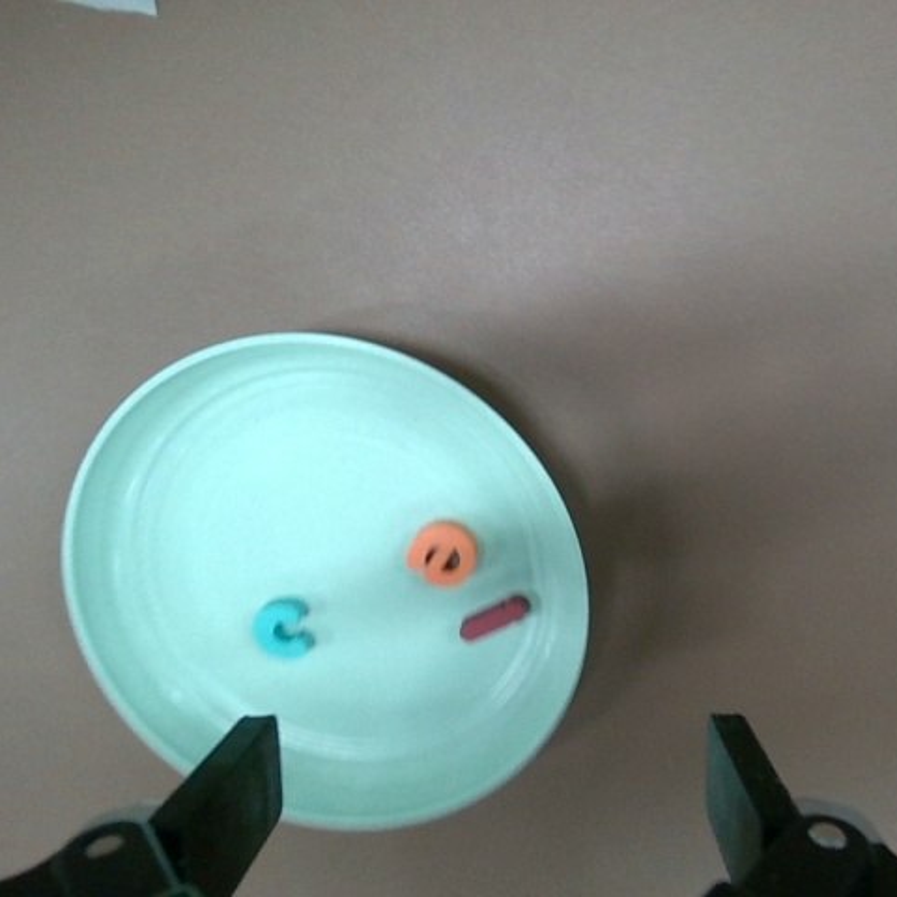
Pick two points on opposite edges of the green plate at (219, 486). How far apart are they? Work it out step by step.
True span ≈ 19.7 cm
Opposite edges: (80, 464), (572, 693)
Span in pixels = √((572 − 80)² + (693 − 464)²) = 543 px
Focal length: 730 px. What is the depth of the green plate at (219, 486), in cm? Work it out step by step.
Distance from the camera = focal length × true span ÷ span in pixels = 730 × 19.7 ÷ 543 = 26.5 cm
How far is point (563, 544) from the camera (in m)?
0.262
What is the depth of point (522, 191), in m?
0.255
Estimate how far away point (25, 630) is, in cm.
30.6
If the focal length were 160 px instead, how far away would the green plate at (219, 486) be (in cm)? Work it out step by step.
Distance from the camera = focal length × true span ÷ span in pixels = 160 × 19.7 ÷ 543 = 5.8 cm
